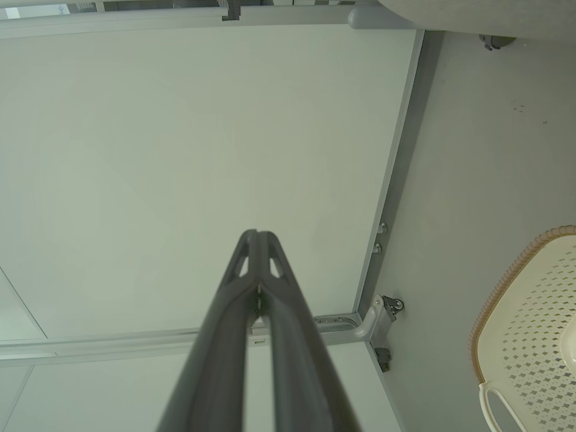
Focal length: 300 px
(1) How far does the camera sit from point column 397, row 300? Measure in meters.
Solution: That's 0.96 m.
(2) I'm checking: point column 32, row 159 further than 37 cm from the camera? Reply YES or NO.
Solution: YES.
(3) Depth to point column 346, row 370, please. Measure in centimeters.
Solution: Depth: 96 cm.
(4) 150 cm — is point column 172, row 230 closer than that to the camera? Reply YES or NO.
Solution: YES.
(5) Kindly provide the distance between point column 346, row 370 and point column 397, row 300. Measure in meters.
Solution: Roughly 0.27 m in a straight line.
